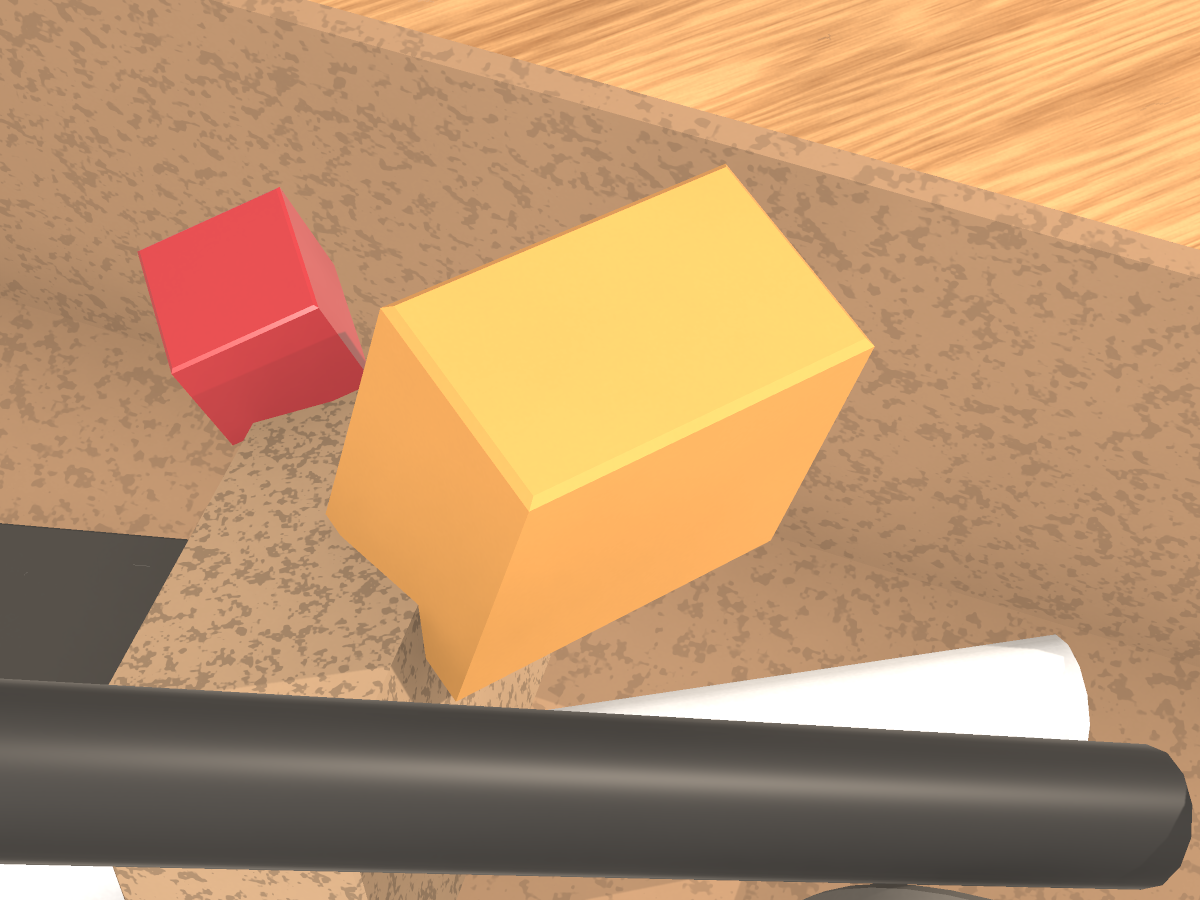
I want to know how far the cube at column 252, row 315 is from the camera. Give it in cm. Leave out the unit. 44.2
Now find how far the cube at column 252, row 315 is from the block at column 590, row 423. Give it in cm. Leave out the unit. 8.3
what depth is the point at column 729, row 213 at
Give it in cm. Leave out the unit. 41.3
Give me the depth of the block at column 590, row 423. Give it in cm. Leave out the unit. 38.5
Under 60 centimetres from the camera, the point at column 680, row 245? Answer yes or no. Yes.
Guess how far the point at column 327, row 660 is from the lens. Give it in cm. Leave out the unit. 41.2
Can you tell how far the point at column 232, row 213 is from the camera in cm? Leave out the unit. 45.3
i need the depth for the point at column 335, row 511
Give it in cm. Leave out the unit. 43.3
